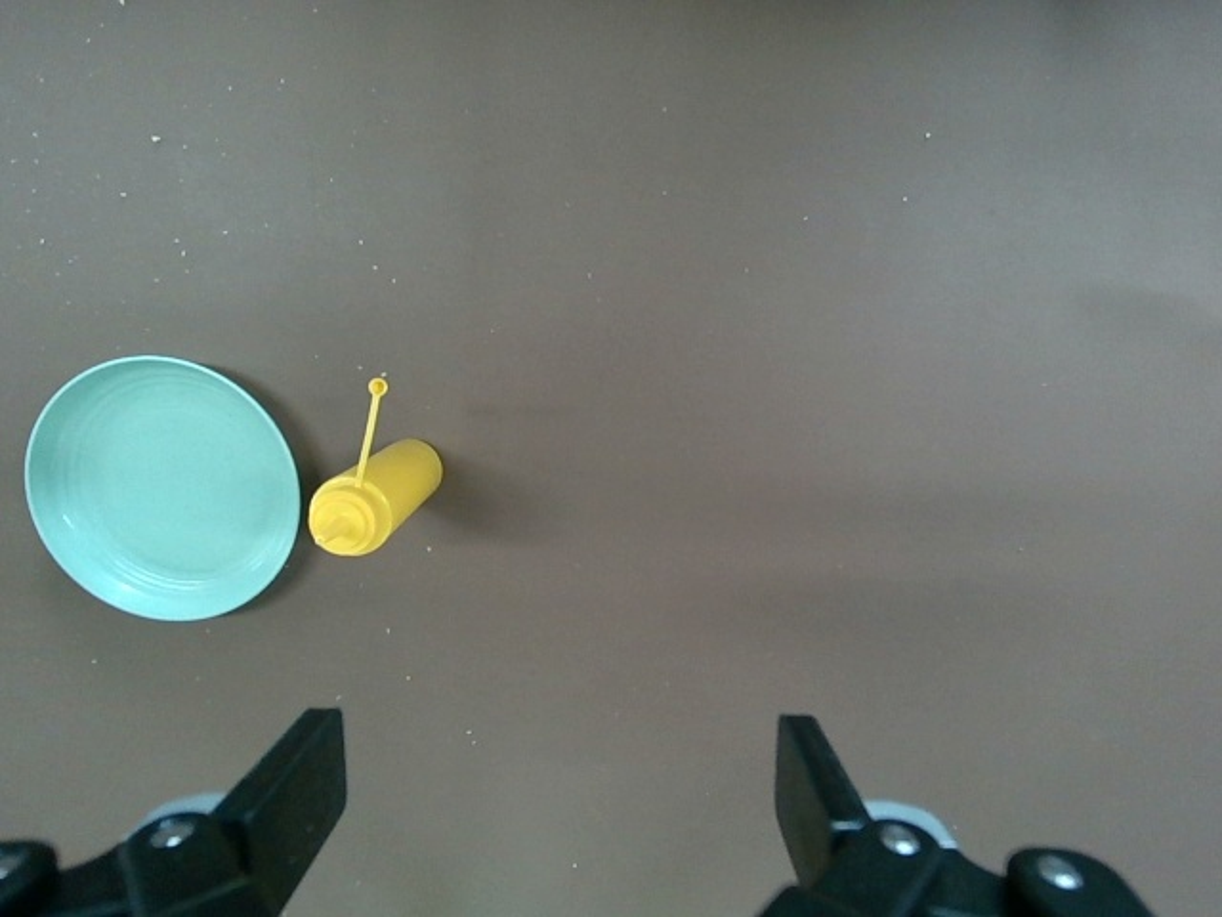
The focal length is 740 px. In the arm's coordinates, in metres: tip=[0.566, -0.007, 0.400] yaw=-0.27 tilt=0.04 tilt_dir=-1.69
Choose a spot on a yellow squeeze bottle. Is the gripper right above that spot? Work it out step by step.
Yellow squeeze bottle: at (367, 501)
Going straight down, the gripper lands at: (593, 458)
Gap right in the picture ≈ -0.125 m
Gap up in the picture ≈ 0.000 m
Picture right, in the arm's axes = (cos(yaw), sin(yaw)) = (cos(-0.27), sin(-0.27)) = (0.964, -0.267)
Picture up, in the arm's axes = (-sin(yaw), cos(yaw)) = (0.267, 0.964)
Move = gap right × picture right + gap up × picture up = -0.125 × (0.964, -0.267) + 0.000 × (0.267, 0.964) = (-0.120, 0.033) m
Target = tip + move = (0.566, -0.007) + (-0.120, 0.033) = (0.446, 0.026) m
Distance to move = √((-0.120)² + 0.033²) = 0.124 m
Lined up (within 0.02 m)? 0.124 ≥ 0.02, so no
